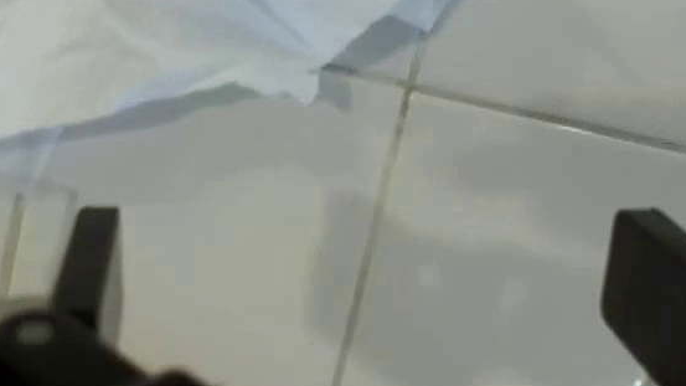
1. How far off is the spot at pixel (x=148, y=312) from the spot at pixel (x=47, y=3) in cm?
10.2 centimetres
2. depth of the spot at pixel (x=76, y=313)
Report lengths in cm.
12.0 centimetres
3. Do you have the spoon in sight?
no
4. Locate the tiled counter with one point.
(x=220, y=274)
